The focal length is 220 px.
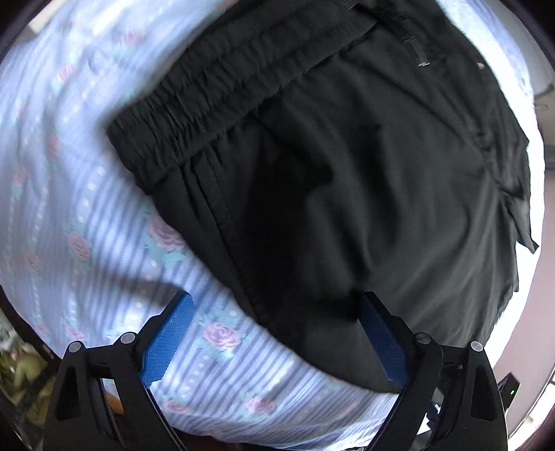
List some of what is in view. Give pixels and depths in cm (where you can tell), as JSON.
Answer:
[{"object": "elastic waistband", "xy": [215, 101], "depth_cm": 8.7}, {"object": "black pants", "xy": [348, 179], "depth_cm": 10.3}, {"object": "zipped pocket", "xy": [408, 34]}]

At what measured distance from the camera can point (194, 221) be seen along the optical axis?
9.4 centimetres

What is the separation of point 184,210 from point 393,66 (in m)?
0.156

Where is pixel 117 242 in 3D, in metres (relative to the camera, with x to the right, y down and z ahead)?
(-0.082, 0.008, 0.089)

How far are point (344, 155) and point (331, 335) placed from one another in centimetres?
10.1

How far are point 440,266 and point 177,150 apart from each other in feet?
0.599

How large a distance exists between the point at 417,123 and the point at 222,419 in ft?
0.836

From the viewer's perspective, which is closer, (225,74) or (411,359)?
(411,359)

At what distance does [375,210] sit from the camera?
0.108 metres

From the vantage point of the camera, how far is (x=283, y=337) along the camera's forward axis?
114mm

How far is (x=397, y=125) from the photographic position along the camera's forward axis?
10.5 cm

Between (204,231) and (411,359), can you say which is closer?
(411,359)

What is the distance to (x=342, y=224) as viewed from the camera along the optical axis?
104 mm

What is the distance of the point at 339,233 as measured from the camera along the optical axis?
105 millimetres

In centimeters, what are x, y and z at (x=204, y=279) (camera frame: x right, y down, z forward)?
(-3.7, 2.7, 10.4)

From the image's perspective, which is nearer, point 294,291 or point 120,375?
point 120,375

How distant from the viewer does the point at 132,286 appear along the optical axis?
93 millimetres

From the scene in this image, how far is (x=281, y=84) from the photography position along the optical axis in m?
0.091
